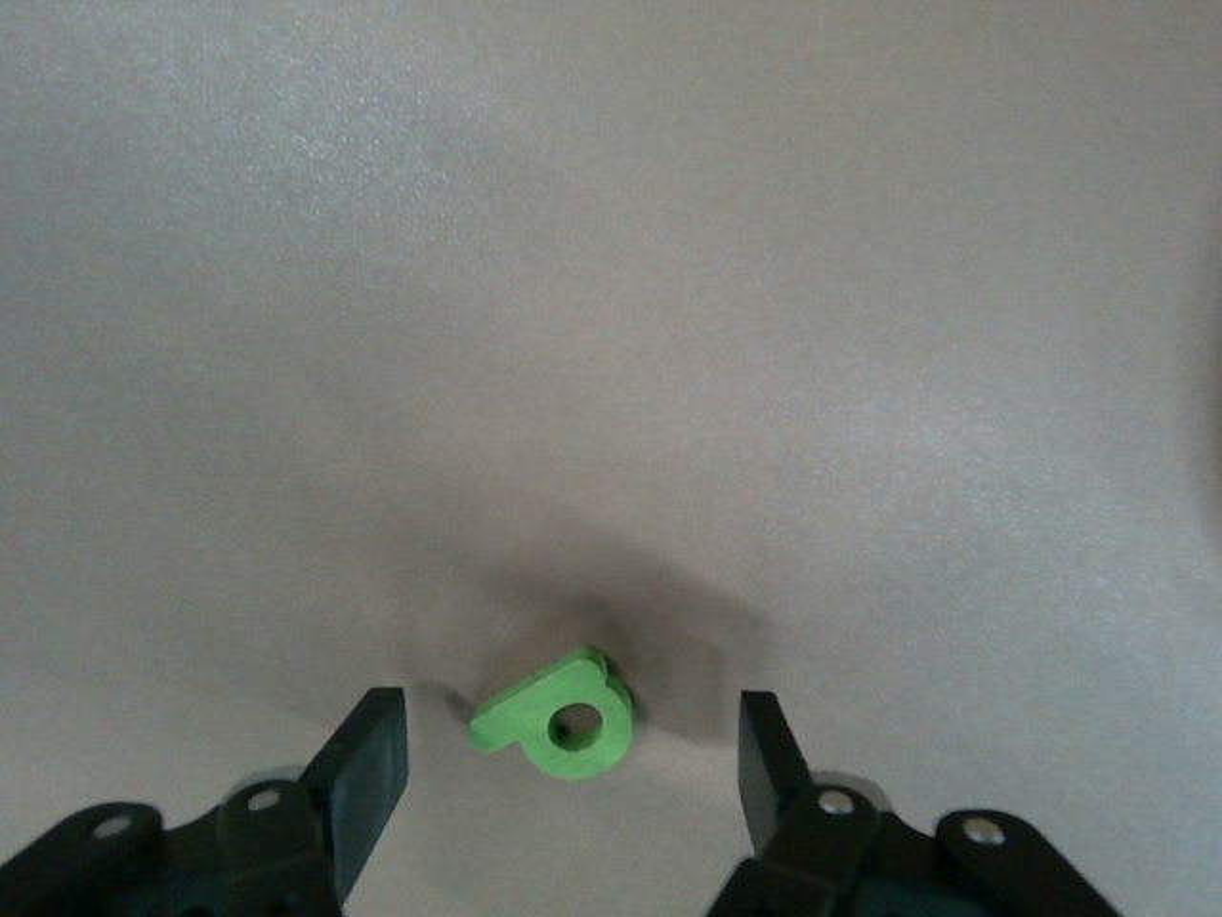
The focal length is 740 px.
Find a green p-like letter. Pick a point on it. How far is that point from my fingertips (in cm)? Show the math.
Where the fingertips would meet: at (570, 746), depth ~ 16.4 cm
Green p-like letter: at (524, 715), depth ~ 15.1 cm
Ahead = object depth - fingertip depth = 15.1 - 16.4 = -1.3 cm
Right of the fingertips ~ -0.9 cm
Down from the fingertips ~ -1.2 cm
Total distance = sqrt(ahead**2 + right**2 + down**2) = sqrt((-1.3)**2 + (-0.9)**2 + (-1.2)**2) = 2.0 cm
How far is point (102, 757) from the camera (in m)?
0.163
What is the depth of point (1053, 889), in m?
0.091
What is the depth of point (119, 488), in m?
0.153
